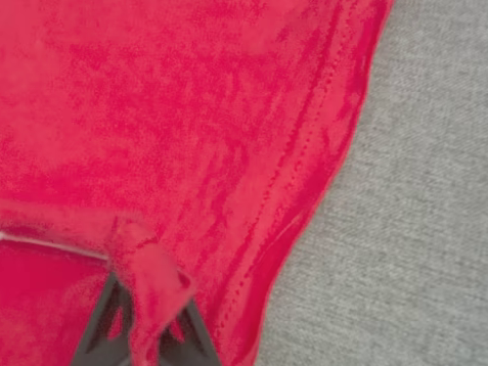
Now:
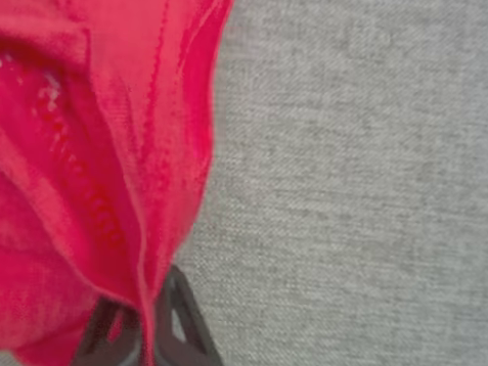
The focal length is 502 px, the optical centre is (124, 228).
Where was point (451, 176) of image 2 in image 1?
out of view
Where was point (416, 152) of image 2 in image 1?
out of view
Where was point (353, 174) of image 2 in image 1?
out of view
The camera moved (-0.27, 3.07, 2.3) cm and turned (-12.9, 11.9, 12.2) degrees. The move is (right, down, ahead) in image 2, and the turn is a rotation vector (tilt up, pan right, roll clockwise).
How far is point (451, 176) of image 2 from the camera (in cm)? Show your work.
Match in image 1: out of view, so can't triangulate
Estimated depth ≈ 11.8 cm
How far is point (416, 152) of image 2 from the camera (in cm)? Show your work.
Match in image 1: out of view, so can't triangulate
Estimated depth ≈ 11.9 cm
